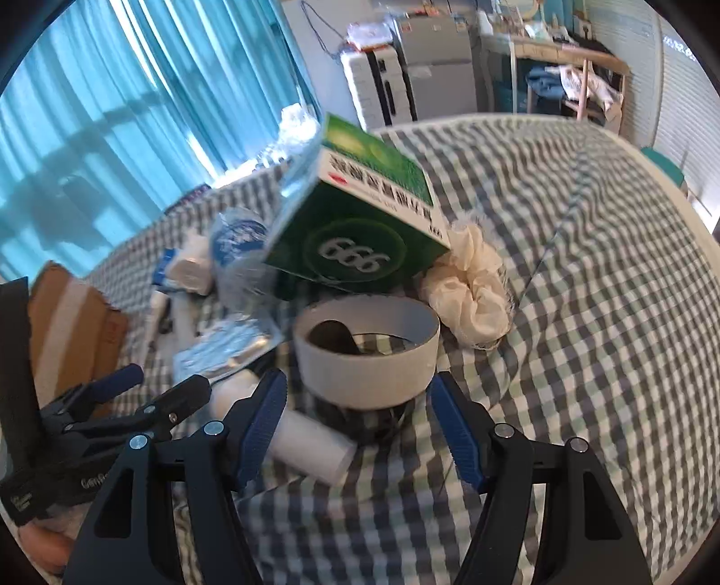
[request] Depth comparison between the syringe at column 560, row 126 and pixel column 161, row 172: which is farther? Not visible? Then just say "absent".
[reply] absent
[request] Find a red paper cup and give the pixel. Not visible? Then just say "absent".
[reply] absent
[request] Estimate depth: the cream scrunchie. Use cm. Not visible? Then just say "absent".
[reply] 16.9
